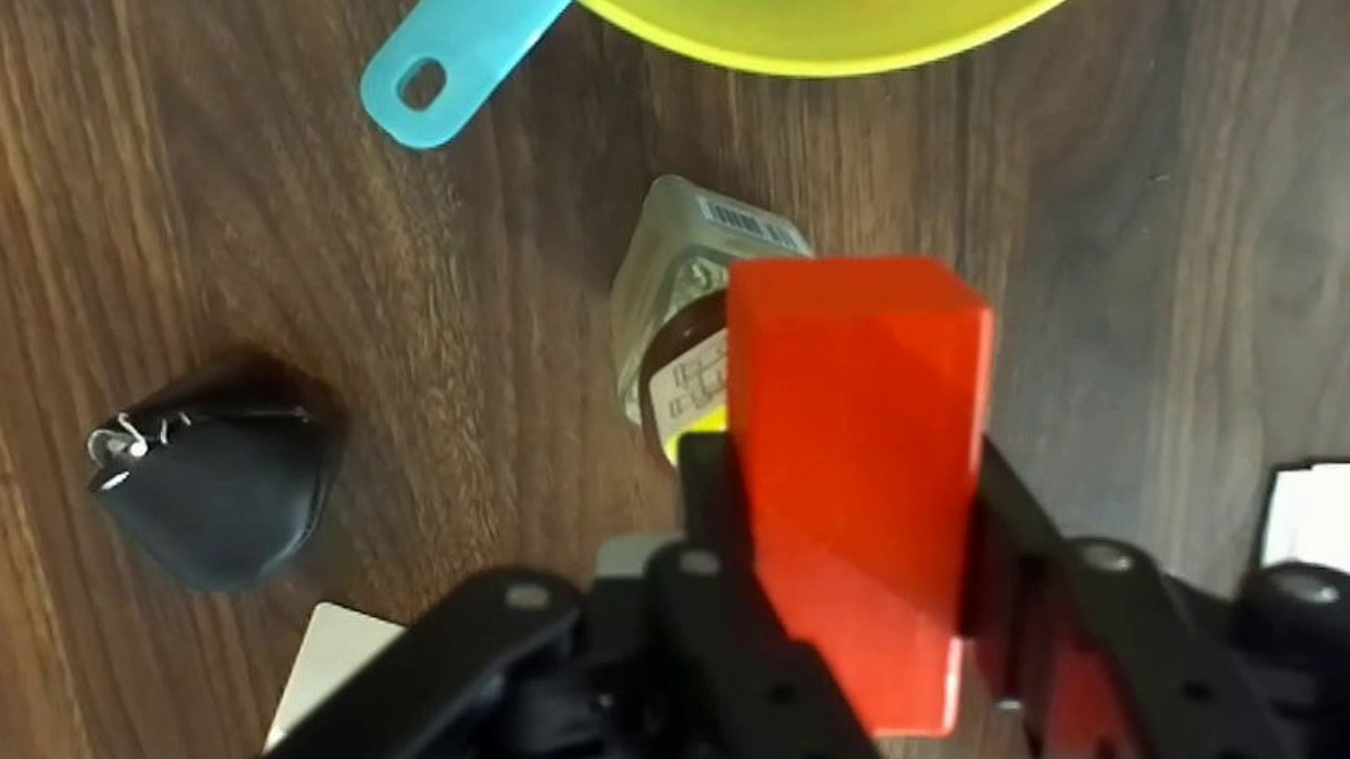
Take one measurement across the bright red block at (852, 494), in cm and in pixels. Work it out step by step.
Actual size ≈ 2.8 cm
Edges: (744, 492), (972, 498)
Size in the image = sqrt((972 - 744)^2 + (498 - 492)^2) = 228 px
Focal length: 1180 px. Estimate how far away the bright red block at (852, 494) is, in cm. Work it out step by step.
Distance = focal length * actual size / size in the image = 1180 * 2.8 / 228 = 14.5 cm
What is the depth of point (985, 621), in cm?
14.5
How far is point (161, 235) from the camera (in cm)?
32.4
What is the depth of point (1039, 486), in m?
0.37
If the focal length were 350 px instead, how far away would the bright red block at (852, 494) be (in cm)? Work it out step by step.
Distance = focal length * actual size / size in the image = 350 * 2.8 / 228 = 4.3 cm
